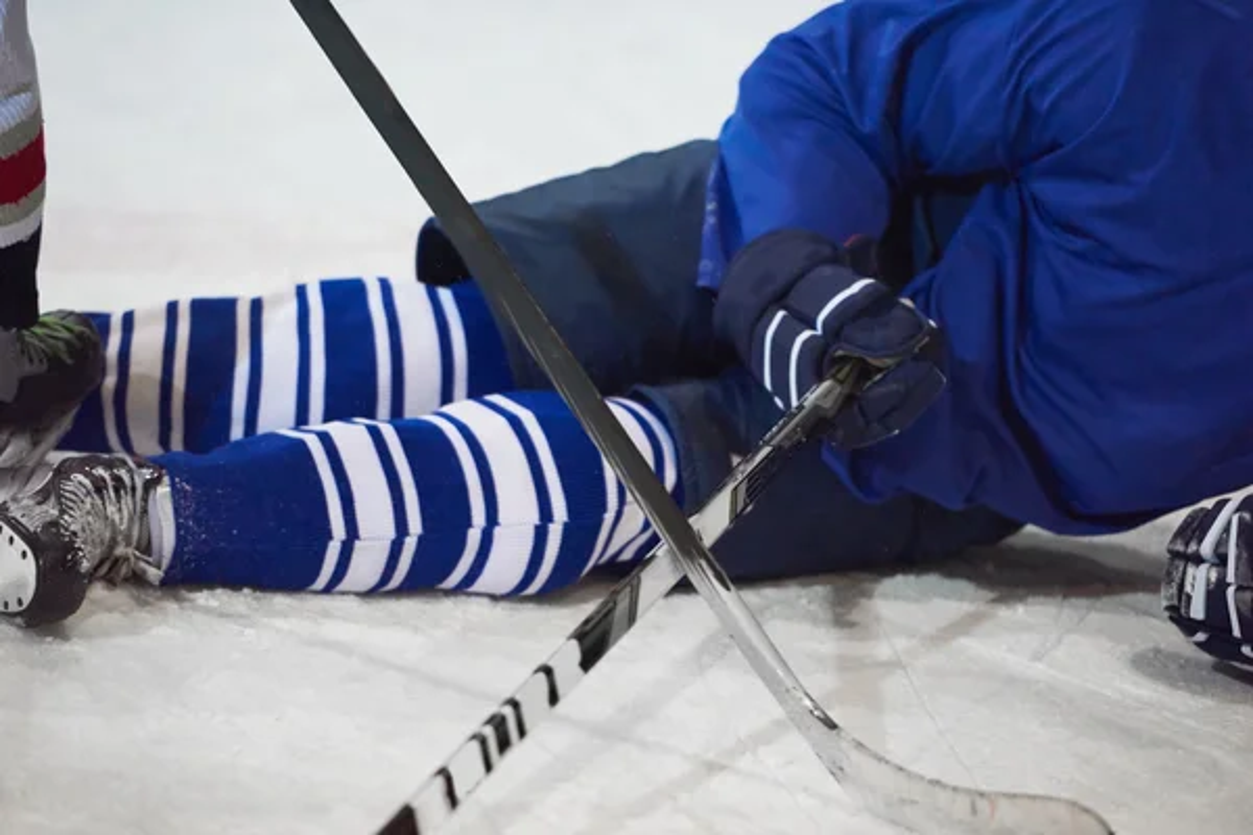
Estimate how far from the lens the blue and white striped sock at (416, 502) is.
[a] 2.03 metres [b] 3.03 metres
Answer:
[a]
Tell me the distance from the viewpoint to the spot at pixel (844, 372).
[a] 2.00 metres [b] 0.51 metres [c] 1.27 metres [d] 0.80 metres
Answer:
[a]
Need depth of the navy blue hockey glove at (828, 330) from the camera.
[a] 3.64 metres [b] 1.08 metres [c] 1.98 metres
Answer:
[c]
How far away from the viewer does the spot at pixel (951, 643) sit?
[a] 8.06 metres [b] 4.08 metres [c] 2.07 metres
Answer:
[c]
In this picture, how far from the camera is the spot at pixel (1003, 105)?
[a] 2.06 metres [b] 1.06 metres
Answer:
[a]
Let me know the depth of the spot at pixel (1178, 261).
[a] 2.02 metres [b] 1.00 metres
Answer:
[a]
